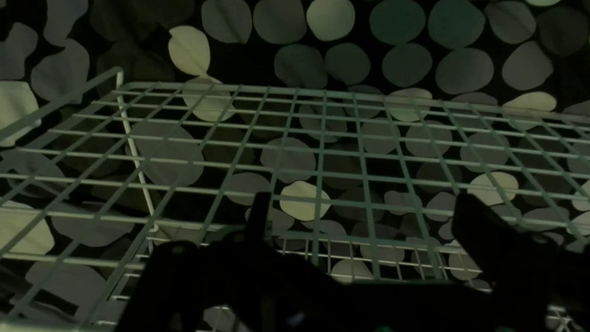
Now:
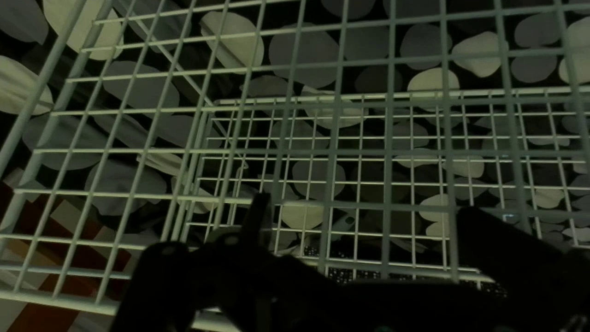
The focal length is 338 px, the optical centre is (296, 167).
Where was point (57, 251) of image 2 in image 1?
out of view
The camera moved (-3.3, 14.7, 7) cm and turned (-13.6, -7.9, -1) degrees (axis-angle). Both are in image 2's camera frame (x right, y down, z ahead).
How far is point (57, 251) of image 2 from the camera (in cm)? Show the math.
Match in image 1: out of view, so can't triangulate
Depth by eye ≈ 64.2 cm
